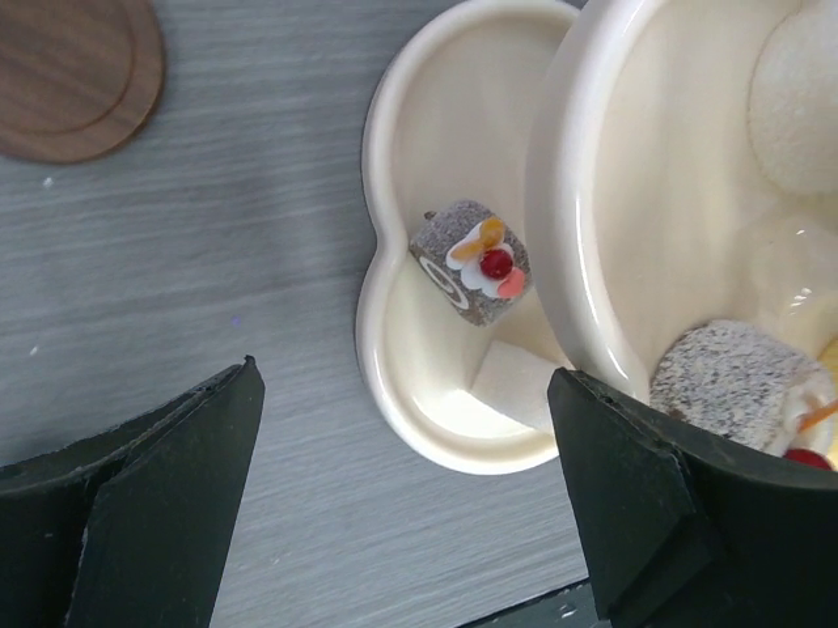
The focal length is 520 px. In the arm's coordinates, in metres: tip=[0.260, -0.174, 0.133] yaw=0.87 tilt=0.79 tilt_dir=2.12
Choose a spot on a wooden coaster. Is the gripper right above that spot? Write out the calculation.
Wooden coaster: pixel (83, 62)
Where the gripper would land: (339, 323)
Gap right in the image ≈ -0.102 m
Gap up in the image ≈ 0.110 m
Image right, in the arm's axes = (cos(yaw), sin(yaw)) = (cos(0.87), sin(0.87)) = (0.645, 0.764)
Image up, in the arm's axes = (-sin(yaw), cos(yaw)) = (-0.764, 0.645)
Move = gap right * image right + gap up * image up = -0.102 * (0.645, 0.764) + 0.110 * (-0.764, 0.645) = (-0.150, -0.007) m
Target = tip + move = (0.260, -0.174) + (-0.150, -0.007) = (0.110, -0.181) m
Distance to move = sqrt((-0.150)^2 + (-0.007)^2) = 0.150 m
Lined up (within 0.02 m)? 0.150 >= 0.02, so no
